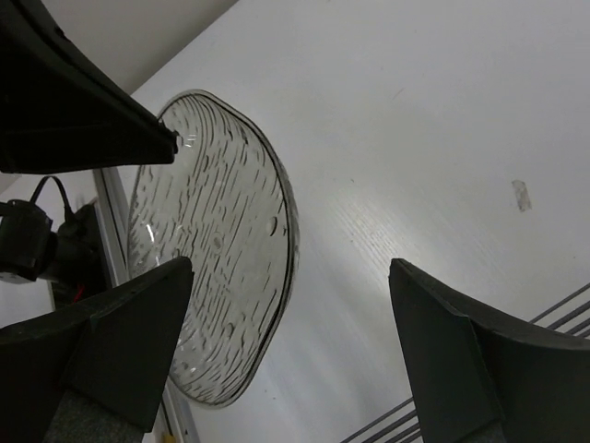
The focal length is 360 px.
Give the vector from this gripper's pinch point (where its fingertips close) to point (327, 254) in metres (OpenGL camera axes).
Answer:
(0.031, -0.017, -0.221)

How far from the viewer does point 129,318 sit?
96mm

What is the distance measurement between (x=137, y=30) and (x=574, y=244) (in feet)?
2.185

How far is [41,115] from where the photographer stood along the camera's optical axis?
18.0cm

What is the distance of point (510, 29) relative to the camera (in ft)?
1.243

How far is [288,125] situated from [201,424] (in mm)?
349

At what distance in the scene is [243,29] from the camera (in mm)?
572

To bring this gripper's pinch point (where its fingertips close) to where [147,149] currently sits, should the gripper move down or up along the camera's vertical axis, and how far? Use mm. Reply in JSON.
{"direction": "up", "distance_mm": 58}

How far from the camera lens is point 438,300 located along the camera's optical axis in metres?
0.096

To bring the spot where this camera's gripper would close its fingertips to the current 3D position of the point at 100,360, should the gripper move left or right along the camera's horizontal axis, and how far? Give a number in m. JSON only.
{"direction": "left", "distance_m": 0.041}

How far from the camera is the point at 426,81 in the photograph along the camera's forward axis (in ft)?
1.305

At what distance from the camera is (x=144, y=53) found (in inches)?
24.47

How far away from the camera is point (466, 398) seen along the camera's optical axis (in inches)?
3.06

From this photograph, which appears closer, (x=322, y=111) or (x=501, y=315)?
(x=501, y=315)

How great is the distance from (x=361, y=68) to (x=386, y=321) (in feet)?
0.988

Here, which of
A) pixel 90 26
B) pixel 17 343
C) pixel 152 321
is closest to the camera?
pixel 17 343

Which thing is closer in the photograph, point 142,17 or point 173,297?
point 173,297

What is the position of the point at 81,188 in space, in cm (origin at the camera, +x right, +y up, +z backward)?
(-36.1, 4.9, -58.5)

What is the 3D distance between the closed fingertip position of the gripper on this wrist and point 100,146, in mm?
130

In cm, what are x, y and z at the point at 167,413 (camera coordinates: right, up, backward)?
(-14.4, -20.6, -37.9)

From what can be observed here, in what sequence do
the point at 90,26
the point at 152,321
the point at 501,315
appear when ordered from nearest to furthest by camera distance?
1. the point at 501,315
2. the point at 152,321
3. the point at 90,26

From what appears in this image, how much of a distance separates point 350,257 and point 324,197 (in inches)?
3.00

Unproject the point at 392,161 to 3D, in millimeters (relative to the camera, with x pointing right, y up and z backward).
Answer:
(93, 61, -380)

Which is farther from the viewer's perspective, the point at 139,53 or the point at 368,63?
the point at 139,53

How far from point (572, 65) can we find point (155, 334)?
1.370ft

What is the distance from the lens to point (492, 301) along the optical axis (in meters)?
0.295

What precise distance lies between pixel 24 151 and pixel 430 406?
21.9cm
